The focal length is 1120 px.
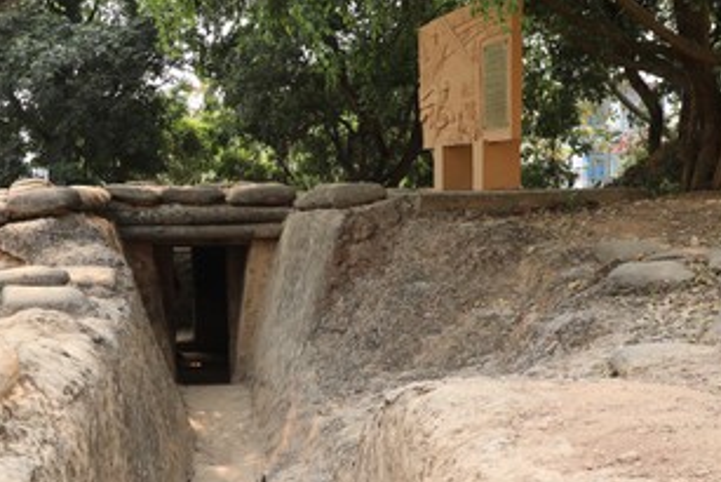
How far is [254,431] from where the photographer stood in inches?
297

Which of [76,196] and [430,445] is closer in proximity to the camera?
[430,445]

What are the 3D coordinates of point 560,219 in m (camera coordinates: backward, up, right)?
(-7.02, 0.12, 1.19)

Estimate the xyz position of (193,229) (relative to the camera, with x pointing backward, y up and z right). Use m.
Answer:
(-9.75, 0.11, -1.46)

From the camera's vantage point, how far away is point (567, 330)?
477 cm

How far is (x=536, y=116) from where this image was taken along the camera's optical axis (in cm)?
1388

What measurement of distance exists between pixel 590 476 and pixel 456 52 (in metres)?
6.33

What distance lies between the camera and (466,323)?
6051 mm

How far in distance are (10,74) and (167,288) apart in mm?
4266

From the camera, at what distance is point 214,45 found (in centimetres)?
1427

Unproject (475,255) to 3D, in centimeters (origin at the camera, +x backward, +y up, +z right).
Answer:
(-668, -9, 66)

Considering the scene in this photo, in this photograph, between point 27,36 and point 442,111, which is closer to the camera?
point 442,111

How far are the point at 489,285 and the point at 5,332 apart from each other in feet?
10.3

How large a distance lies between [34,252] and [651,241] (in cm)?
359

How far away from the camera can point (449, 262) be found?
6838 millimetres

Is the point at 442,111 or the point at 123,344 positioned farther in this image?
the point at 442,111

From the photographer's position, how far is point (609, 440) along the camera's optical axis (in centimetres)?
247

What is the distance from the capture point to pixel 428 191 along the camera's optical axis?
7.86m

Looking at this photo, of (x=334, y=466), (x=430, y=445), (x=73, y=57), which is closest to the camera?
(x=430, y=445)

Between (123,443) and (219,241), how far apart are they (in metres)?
5.82

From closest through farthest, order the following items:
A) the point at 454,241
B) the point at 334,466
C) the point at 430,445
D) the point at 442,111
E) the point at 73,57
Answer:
the point at 430,445 < the point at 334,466 < the point at 454,241 < the point at 442,111 < the point at 73,57

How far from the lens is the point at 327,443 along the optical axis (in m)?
5.31

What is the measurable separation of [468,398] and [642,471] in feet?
2.97
